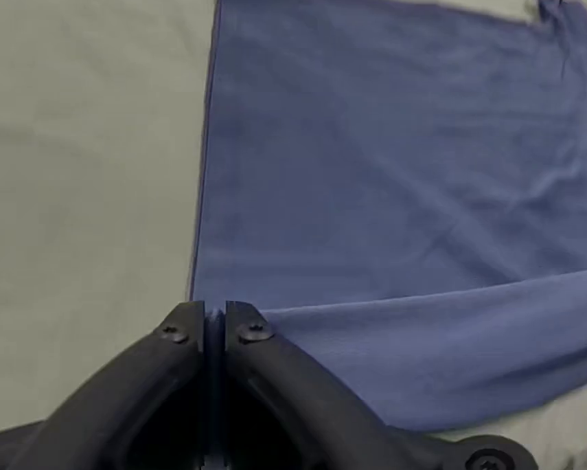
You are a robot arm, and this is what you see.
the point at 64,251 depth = 19.3 centimetres.
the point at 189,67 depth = 27.3 centimetres.
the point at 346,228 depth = 23.3 centimetres.
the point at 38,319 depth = 17.4 centimetres.
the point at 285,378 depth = 8.1 centimetres.
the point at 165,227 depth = 21.2 centimetres.
